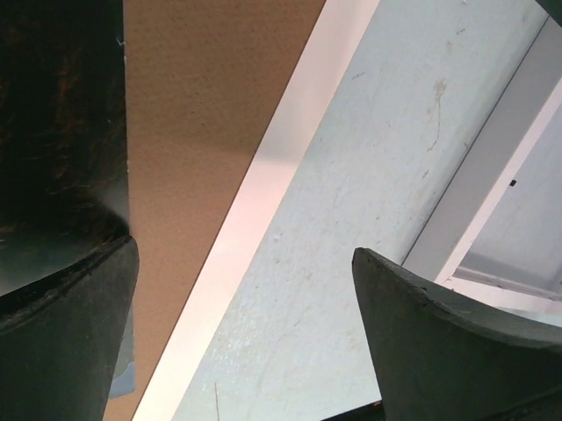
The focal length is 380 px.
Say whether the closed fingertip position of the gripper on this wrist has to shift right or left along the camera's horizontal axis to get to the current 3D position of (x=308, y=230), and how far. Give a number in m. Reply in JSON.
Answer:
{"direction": "right", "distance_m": 0.030}

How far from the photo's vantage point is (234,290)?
194 mm

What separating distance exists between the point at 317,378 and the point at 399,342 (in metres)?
0.198

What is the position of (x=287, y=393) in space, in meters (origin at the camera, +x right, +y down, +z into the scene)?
(0.004, 0.131, 0.270)

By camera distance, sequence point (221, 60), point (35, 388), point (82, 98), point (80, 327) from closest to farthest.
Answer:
point (35, 388) < point (80, 327) < point (82, 98) < point (221, 60)

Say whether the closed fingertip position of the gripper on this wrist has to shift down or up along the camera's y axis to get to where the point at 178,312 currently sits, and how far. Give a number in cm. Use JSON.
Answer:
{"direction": "down", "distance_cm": 3.1}

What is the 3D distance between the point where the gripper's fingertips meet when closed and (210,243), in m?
0.029

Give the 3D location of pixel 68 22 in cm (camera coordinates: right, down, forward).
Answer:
(-6.3, -5.6, 10.6)

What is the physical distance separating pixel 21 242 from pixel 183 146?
6.7 centimetres

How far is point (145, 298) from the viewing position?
0.540ft

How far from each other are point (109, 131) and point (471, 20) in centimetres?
19.2

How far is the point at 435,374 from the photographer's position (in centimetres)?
8.8

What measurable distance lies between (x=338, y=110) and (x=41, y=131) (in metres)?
0.126

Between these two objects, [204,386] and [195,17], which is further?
[204,386]

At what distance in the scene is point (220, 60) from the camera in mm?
138

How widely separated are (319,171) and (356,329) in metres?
0.144

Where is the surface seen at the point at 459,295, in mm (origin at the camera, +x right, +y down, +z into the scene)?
(44, 21, 98)

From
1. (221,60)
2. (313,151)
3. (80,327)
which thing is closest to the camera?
(80,327)

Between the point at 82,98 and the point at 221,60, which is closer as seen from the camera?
the point at 82,98

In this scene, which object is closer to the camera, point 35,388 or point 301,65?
point 35,388

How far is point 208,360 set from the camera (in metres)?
0.208

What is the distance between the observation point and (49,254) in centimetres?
13.2

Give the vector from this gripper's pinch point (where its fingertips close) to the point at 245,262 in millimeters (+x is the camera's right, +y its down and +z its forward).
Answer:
(-3, 8, 42)

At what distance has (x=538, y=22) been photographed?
24.0cm

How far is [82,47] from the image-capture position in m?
0.111

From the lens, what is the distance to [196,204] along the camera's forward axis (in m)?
0.159

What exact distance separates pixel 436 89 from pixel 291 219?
0.109 meters
